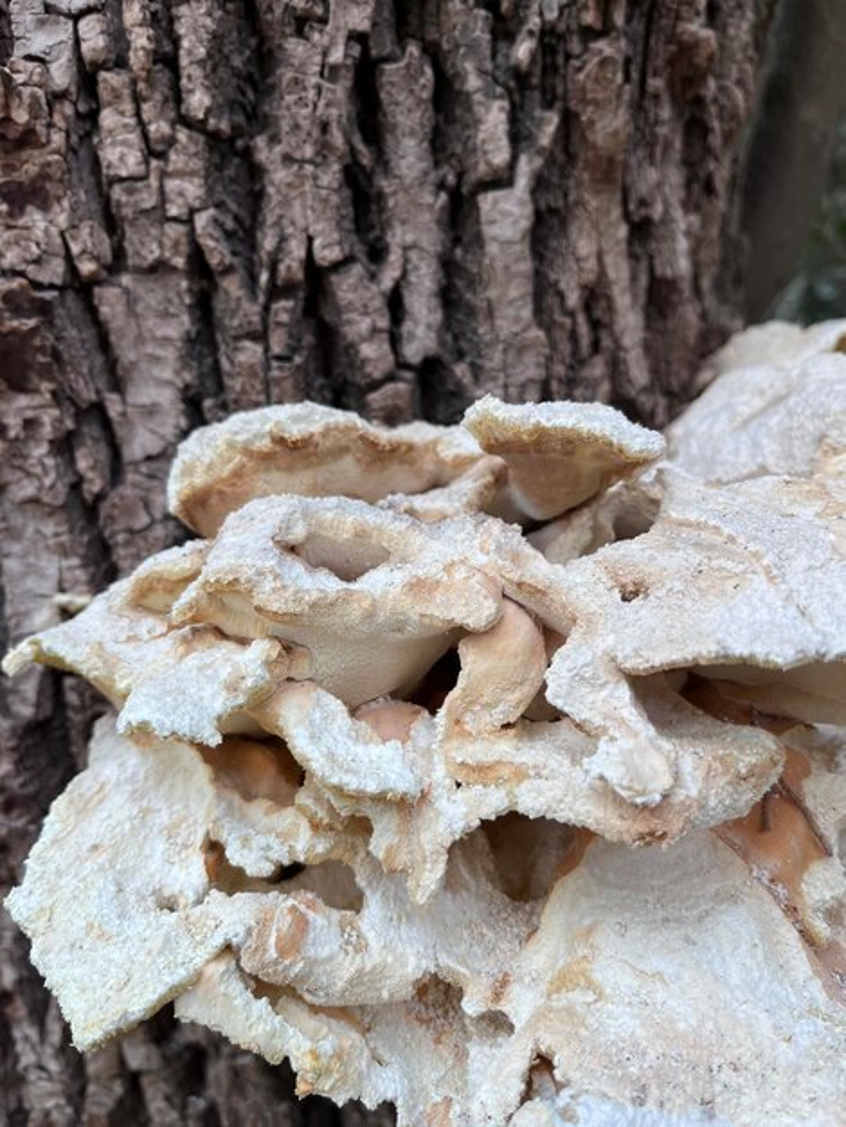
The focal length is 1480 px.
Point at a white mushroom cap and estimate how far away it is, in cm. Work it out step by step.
Location: (341, 591)
Endpoints: (204, 566), (495, 616)
Span in pixels = √((495 - 204)² + (616 - 566)²) = 295 px
True span ≈ 8.5 cm
Depth = focal length · true span / span in pixels = 1480 · 8.5 / 295 = 42.6 cm
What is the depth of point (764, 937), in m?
0.417
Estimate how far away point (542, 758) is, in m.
0.400
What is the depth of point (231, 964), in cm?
41.6
